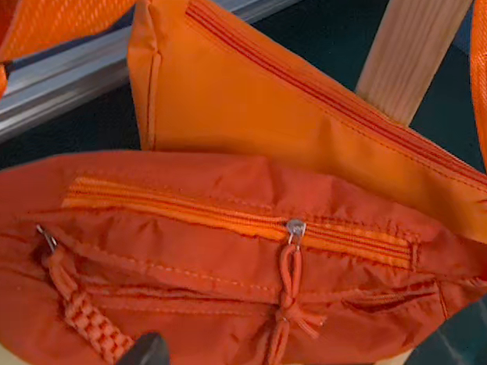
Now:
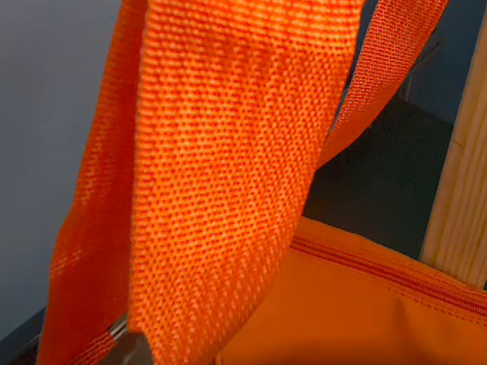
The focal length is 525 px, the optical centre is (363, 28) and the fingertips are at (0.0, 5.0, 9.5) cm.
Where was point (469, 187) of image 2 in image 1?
[408, 24]
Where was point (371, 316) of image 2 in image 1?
[300, 130]
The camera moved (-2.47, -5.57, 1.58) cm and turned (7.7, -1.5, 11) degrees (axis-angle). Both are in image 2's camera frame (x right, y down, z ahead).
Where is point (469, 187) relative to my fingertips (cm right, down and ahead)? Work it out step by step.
Same point in image 1: (408, 24)
Lens distortion: small, but non-square pixels can throw off triangulation
Estimated depth ≈ 33.1 cm
Right of the camera ≈ 6.7 cm
Down from the camera ≈ 9.3 cm
From the fingertips = (right, down, depth) - fingertips = (6.7, 9.3, 33.1) - (0.0, 5.0, 9.5) = (6.7, 4.3, 23.6) cm
Between the fingers? no
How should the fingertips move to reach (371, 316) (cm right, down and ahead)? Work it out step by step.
Same point in image 1: (300, 130)
Lens distortion: small, but non-square pixels can throw off triangulation
Estimated depth ≈ 33.3 cm
Right of the camera ≈ 0.5 cm
Down from the camera ≈ 17.0 cm
From the fingertips = (right, down, depth) - fingertips = (0.5, 17.0, 33.3) - (0.0, 5.0, 9.5) = (0.5, 12.0, 23.8) cm
Between the fingers? no
